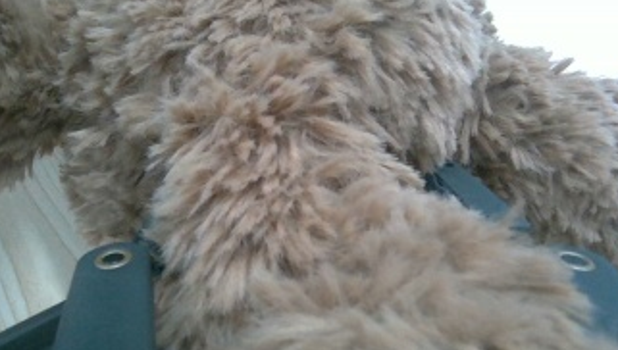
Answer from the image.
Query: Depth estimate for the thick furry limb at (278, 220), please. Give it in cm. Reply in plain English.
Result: The thick furry limb at (278, 220) has a depth from the camera of 7.4 cm.
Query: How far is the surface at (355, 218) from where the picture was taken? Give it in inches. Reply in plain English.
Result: The surface at (355, 218) is at a depth of 2.9 in.
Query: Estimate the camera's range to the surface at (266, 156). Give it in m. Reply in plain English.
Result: The surface at (266, 156) lies at roughly 0.078 m from the camera.
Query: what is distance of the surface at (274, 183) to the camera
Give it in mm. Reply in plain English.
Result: The z-distance from the camera to the surface at (274, 183) is 76 mm.
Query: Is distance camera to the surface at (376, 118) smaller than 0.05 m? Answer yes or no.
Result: No.
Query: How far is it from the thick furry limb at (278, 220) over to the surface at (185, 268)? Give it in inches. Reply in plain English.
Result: distance from the thick furry limb at (278, 220) to the surface at (185, 268) is roughly 0.7 in
